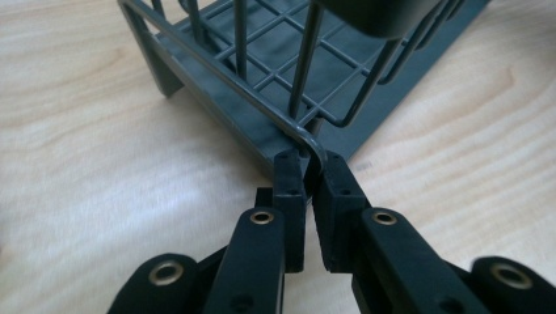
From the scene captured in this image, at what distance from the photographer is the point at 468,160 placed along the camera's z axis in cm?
15.3

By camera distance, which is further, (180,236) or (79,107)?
(79,107)

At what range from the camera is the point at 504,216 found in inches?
5.55

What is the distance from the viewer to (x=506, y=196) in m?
0.15

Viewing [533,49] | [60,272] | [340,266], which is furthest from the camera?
[533,49]

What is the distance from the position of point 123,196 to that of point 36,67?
0.09 m

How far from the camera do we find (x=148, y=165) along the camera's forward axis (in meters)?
0.13

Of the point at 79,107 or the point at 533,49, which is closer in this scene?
the point at 79,107

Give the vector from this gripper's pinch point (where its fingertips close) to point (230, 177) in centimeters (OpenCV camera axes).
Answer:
(-3.3, 0.3, 2.1)

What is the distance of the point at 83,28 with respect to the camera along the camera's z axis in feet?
0.53

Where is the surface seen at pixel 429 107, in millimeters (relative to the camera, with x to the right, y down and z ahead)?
(90, -29, 166)

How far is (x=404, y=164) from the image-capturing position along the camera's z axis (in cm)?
14.8

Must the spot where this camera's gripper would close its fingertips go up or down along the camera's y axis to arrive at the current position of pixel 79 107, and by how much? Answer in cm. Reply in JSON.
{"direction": "up", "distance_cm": 3.1}

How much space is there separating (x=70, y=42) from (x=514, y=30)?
0.976ft

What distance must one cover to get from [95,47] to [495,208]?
9.02 inches

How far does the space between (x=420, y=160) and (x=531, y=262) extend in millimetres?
67

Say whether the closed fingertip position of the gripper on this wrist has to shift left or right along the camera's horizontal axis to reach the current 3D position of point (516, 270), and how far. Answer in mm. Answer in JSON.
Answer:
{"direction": "right", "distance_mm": 35}

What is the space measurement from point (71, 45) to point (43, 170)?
75 mm

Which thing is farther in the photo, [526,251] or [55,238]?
[526,251]

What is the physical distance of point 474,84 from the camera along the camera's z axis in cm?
17.9

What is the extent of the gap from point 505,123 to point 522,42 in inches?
3.27

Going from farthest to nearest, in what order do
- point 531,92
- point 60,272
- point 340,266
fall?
point 531,92 → point 60,272 → point 340,266

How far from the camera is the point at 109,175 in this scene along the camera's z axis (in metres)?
0.13

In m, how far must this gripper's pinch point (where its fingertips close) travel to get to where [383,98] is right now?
0.06

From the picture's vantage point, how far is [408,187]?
142mm

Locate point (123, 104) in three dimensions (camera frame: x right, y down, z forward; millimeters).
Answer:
(-78, -27, 143)

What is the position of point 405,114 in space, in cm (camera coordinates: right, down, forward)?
(7.4, -2.4, 16.2)
